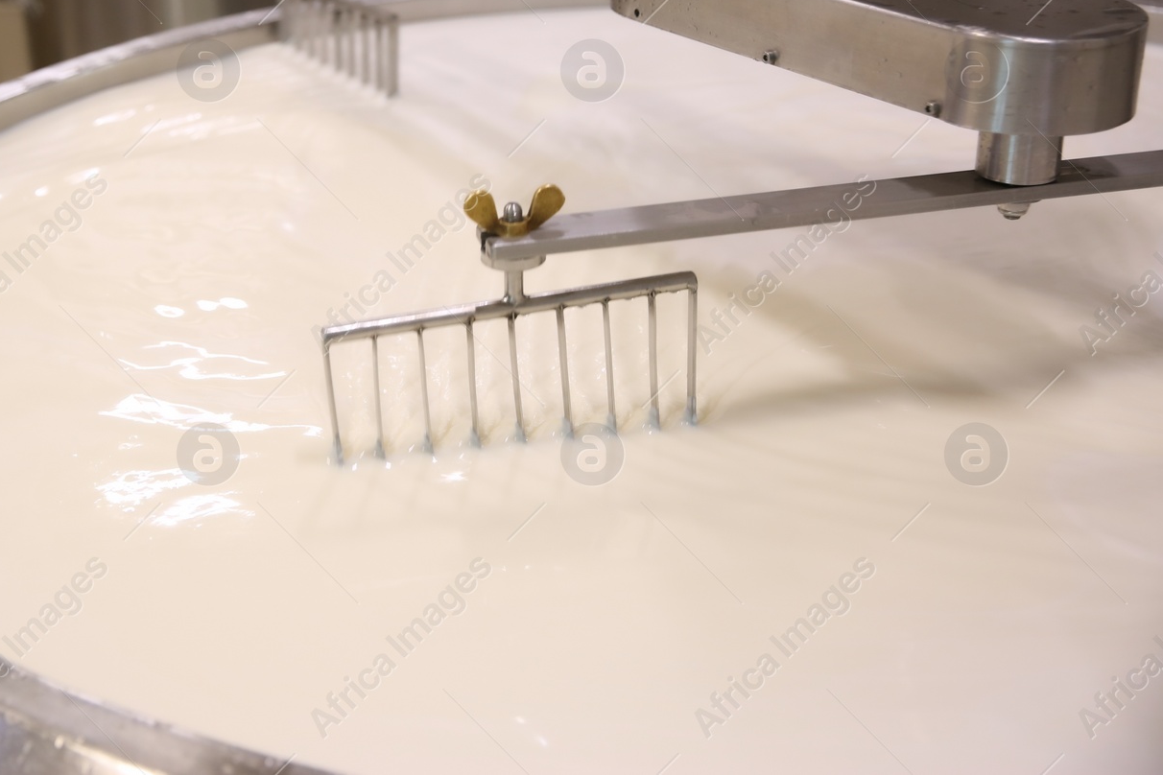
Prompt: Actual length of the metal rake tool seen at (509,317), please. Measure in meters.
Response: 0.32

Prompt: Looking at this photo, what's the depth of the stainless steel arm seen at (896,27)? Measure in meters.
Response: 1.60

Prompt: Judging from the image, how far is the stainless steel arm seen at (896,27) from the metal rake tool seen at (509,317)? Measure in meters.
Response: 0.39

